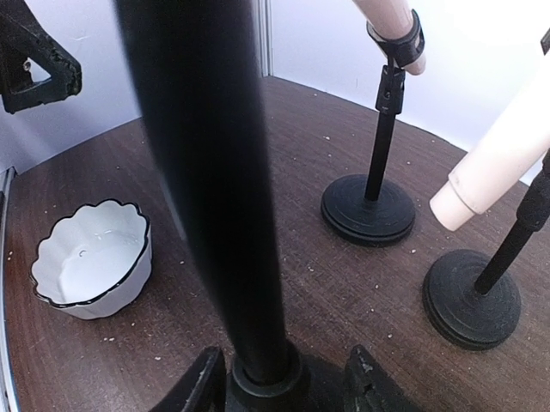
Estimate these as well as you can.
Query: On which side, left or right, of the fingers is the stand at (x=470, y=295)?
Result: right
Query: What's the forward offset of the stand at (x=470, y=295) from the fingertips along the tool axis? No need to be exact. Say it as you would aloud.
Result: ten centimetres
